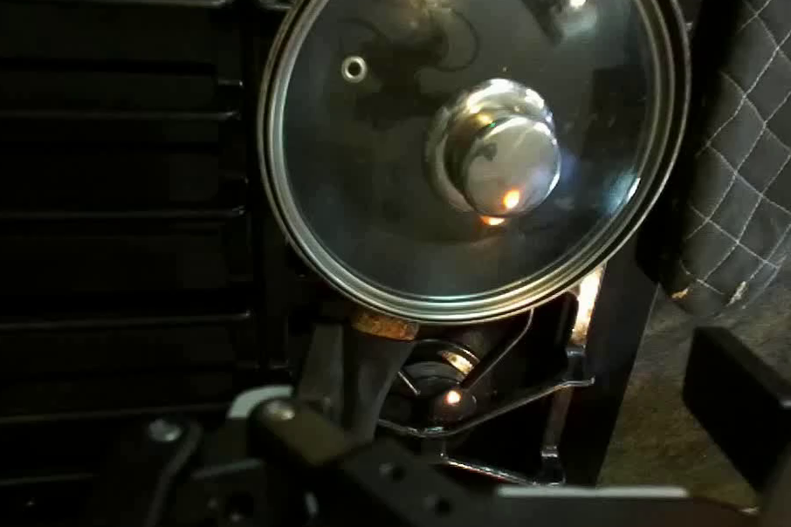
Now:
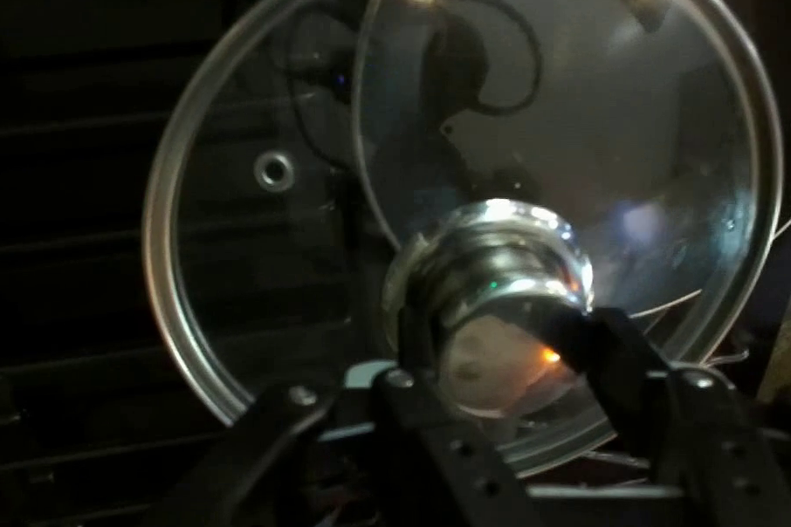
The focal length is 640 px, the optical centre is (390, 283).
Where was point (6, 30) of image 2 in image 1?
out of view
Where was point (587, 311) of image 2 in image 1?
moved
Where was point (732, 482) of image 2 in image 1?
on the gripper
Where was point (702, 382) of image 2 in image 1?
on the gripper
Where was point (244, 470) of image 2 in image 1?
on the gripper
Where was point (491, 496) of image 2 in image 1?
on the gripper
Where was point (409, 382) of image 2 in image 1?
on the gripper
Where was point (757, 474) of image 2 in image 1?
on the gripper
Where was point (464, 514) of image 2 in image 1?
on the gripper
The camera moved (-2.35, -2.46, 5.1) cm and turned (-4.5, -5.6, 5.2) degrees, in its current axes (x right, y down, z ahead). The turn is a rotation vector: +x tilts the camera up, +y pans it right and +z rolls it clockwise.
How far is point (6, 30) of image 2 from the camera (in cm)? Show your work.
Same point in image 1: out of view, so can't triangulate
Estimated depth ≈ 26.6 cm
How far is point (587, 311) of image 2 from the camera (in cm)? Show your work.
Same point in image 1: it moved, so can't triangulate
Estimated depth ≈ 16.1 cm
